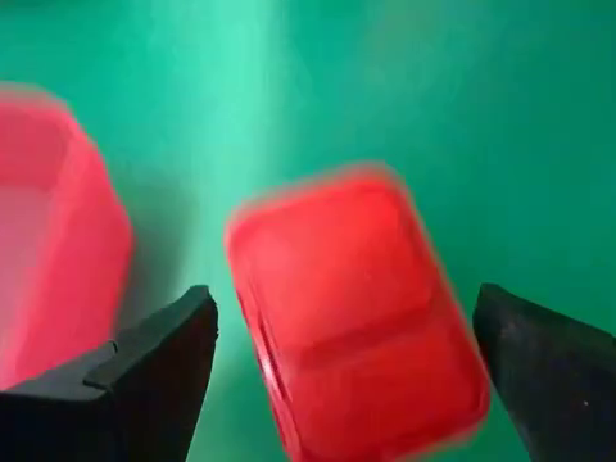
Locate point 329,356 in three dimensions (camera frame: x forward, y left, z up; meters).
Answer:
(0.099, -0.005, -0.030)

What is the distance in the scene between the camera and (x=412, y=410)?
94 millimetres

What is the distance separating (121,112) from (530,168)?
21.2cm

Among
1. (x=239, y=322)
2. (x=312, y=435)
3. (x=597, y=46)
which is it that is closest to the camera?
(x=312, y=435)

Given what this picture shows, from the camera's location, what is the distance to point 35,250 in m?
0.188

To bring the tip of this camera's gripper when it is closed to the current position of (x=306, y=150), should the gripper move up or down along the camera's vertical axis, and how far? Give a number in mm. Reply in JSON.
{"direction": "up", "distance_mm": 61}

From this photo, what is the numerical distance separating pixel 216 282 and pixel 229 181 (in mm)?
51

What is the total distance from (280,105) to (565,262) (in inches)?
6.32

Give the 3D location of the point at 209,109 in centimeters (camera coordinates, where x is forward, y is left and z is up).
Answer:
(21.8, 5.2, 6.4)

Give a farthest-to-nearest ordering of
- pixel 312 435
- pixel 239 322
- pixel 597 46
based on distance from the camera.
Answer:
pixel 597 46, pixel 239 322, pixel 312 435

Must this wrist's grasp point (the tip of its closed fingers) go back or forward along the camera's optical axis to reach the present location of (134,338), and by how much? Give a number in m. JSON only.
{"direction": "back", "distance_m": 0.035}

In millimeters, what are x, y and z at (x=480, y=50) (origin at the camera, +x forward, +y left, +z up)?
(230, -96, 100)

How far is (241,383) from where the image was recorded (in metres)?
0.176

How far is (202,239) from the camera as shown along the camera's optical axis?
0.646 feet

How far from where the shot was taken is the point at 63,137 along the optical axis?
0.147 meters

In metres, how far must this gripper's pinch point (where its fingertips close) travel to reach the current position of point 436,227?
0.105

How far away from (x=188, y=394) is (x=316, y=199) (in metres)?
0.057

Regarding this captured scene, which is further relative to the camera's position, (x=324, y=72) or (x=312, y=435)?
(x=324, y=72)

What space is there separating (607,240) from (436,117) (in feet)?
0.338

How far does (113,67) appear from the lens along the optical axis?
0.223 meters

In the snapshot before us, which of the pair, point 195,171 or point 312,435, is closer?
point 312,435

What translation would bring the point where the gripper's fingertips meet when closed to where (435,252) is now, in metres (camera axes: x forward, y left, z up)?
(0.085, -0.050, 0.010)

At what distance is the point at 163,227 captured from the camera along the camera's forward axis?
198 mm

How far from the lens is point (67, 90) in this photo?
21.8 cm

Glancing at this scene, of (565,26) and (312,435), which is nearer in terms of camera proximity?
(312,435)

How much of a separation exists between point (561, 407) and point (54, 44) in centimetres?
27.4

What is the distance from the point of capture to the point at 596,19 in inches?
9.73
